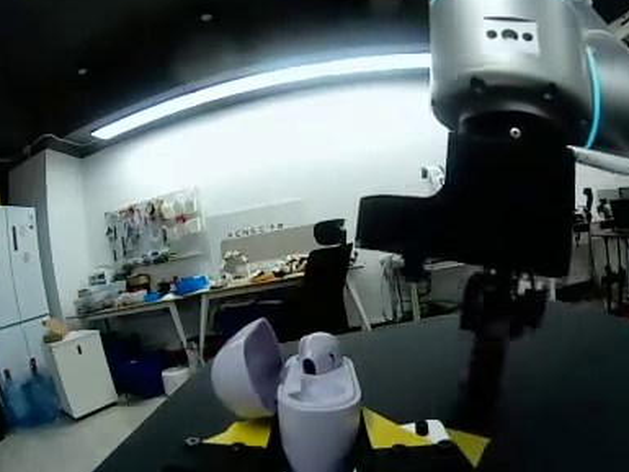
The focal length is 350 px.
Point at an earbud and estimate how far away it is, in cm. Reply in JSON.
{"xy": [321, 348], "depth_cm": 10.4}
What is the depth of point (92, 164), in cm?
312.3
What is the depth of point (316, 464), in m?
0.088
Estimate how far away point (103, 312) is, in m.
2.584
